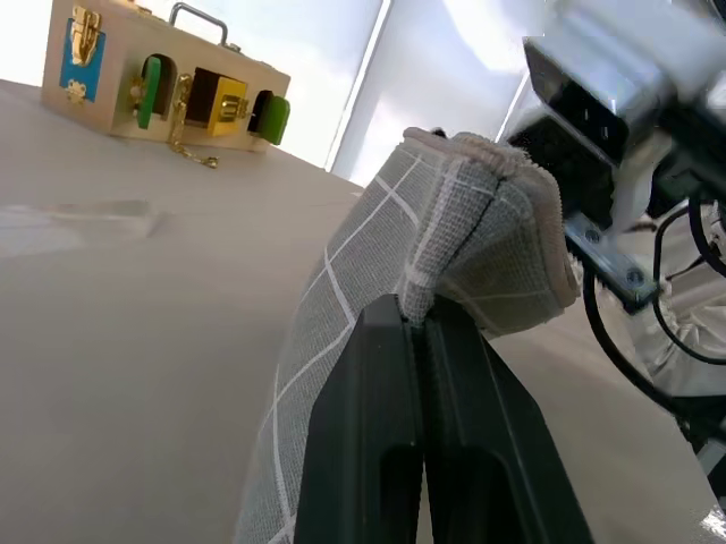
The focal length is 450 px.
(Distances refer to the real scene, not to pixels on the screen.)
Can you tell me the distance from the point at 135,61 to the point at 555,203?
472 mm

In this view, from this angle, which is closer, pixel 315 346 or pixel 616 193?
pixel 315 346

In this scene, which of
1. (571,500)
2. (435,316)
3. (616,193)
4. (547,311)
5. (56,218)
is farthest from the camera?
(56,218)

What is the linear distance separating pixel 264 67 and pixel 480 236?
59.6cm

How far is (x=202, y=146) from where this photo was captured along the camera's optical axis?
57.3 centimetres

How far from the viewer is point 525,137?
0.18 m

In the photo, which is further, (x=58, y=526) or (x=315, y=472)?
(x=58, y=526)

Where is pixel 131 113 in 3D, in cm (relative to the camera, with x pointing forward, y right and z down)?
(46.1, -24.3, -16.7)

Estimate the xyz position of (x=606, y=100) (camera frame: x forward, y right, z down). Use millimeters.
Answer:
(135, 74, -53)

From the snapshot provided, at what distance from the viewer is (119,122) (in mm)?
458

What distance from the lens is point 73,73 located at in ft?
1.45

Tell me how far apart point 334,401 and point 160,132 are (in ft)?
1.71

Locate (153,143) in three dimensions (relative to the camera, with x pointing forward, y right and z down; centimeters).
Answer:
(52.8, -25.0, -15.6)

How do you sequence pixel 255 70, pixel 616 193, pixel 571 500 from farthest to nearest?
pixel 255 70 > pixel 616 193 > pixel 571 500

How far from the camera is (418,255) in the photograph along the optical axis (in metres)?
0.08

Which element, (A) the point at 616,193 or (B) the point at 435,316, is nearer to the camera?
(B) the point at 435,316

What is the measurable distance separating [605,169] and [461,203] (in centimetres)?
12.8

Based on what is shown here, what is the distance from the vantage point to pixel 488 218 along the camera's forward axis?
7.7 cm

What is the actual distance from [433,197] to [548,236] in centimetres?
2.6

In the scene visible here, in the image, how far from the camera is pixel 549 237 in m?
0.09

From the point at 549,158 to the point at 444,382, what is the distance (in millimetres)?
145

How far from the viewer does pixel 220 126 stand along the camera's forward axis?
1.804 feet

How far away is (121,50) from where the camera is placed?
16.35 inches
